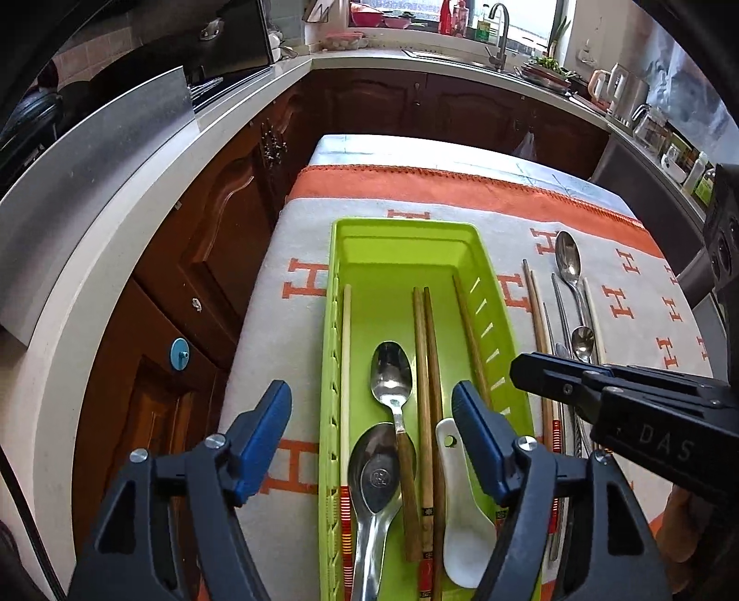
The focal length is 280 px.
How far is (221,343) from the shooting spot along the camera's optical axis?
1.200ft

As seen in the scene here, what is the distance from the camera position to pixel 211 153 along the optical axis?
255 millimetres

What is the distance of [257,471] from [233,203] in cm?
41.6

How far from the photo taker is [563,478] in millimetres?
57

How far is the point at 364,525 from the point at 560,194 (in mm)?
504

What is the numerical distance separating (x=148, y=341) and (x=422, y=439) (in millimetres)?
257

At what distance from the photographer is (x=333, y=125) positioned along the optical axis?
2.564 feet

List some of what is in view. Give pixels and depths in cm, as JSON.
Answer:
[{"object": "wood-handled spoon", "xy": [391, 375], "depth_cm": 18.1}, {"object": "pale counter", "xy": [138, 194], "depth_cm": 16.5}, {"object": "pale chopstick", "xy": [345, 351], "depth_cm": 19.8}, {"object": "lime green tray", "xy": [407, 230], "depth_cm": 22.3}, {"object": "large steel spoon", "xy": [377, 476], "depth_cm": 15.0}, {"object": "white ceramic spoon", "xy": [462, 527], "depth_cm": 12.7}]

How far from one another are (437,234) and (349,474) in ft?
0.627

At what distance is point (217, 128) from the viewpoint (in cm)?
25.3

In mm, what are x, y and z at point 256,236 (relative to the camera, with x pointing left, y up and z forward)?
(206, 142, 485)

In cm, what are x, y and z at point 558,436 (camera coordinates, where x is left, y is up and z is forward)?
(-14.4, -9.3, 16.6)

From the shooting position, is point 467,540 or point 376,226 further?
point 376,226

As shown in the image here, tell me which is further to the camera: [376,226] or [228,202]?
[228,202]

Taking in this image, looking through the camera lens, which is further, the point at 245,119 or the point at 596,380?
the point at 245,119

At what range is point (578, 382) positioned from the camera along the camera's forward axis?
0.306 ft

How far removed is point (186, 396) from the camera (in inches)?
11.18

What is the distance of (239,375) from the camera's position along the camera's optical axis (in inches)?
7.59
